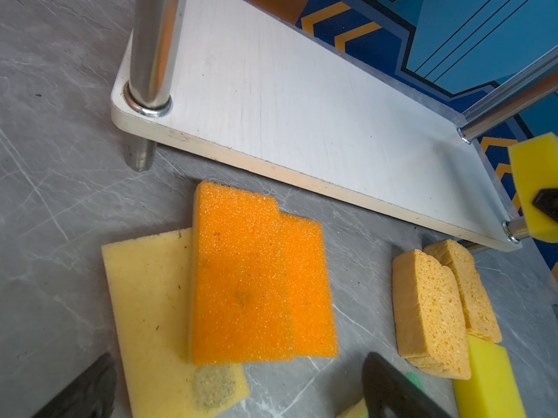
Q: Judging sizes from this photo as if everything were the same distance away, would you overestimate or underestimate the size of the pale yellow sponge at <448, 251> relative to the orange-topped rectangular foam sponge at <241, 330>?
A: underestimate
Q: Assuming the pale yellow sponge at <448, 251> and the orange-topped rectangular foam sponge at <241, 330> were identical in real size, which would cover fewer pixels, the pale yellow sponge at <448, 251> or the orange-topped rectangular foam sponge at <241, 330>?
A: the pale yellow sponge
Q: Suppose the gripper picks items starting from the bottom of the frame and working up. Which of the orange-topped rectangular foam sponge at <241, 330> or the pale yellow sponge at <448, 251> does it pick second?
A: the pale yellow sponge
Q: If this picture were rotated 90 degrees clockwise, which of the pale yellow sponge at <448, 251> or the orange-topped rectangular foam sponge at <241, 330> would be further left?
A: the orange-topped rectangular foam sponge
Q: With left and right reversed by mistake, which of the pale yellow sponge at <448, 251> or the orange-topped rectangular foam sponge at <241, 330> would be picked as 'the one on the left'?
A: the pale yellow sponge
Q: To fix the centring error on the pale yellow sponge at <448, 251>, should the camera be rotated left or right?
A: right
